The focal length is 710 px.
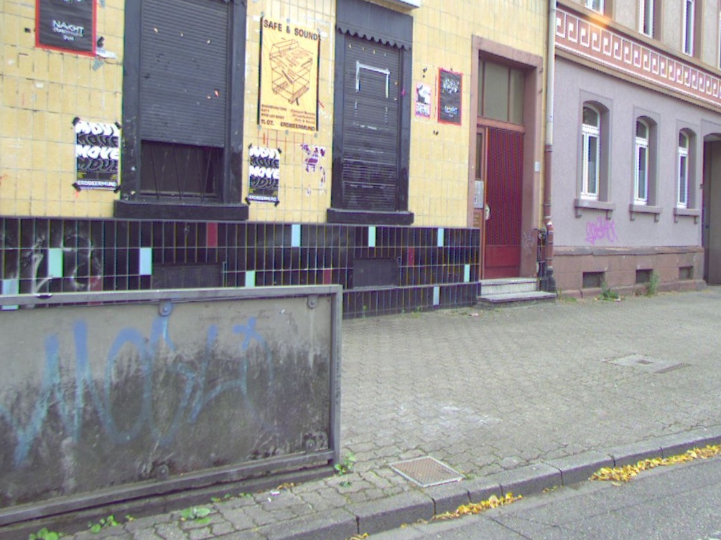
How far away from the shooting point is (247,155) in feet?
25.3

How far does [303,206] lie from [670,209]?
10.3m

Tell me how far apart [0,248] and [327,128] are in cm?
395

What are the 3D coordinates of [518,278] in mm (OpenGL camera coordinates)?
(2483, -118, -11288)

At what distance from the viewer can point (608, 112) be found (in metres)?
13.5

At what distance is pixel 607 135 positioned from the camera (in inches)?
532

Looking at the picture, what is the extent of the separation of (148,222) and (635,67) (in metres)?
10.9

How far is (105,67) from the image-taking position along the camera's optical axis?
255 inches

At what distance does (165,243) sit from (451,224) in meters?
4.46

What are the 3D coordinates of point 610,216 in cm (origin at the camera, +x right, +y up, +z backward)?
(476, 100, -1365)

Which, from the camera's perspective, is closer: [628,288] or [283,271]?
[283,271]

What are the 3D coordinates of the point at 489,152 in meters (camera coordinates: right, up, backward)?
(2.02, 1.78, -11.12)

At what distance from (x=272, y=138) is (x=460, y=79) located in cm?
352

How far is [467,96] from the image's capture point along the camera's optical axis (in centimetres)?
1034

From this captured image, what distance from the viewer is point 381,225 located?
357 inches

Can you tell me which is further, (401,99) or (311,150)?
(401,99)

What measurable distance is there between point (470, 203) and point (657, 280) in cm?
605

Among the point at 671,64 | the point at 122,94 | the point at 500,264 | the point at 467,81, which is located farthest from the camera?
the point at 671,64

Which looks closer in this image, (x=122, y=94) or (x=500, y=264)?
(x=122, y=94)

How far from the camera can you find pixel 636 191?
14.3 m

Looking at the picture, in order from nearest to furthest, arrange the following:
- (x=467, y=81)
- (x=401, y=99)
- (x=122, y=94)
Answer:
(x=122, y=94)
(x=401, y=99)
(x=467, y=81)

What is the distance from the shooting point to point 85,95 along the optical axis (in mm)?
6390

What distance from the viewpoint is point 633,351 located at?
26.1 feet
